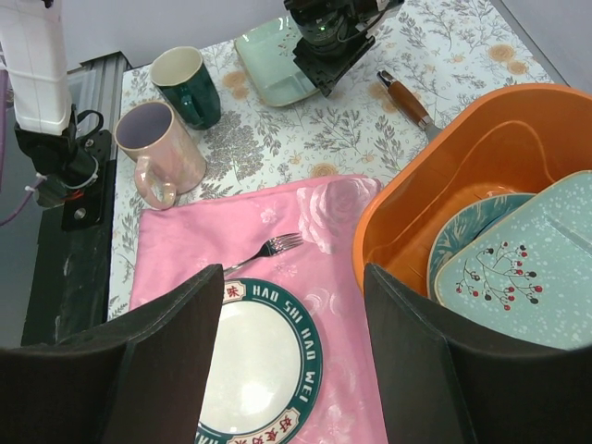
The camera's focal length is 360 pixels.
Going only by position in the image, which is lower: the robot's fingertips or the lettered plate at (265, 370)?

the lettered plate at (265, 370)

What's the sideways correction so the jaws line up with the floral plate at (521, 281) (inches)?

7.9in to the right

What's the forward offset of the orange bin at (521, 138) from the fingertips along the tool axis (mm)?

233mm

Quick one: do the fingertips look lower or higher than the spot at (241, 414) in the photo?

higher

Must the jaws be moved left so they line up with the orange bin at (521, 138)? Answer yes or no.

no

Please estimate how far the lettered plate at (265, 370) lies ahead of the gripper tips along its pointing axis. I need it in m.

0.059m

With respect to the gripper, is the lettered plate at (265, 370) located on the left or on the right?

left

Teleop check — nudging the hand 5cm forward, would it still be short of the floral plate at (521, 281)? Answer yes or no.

yes

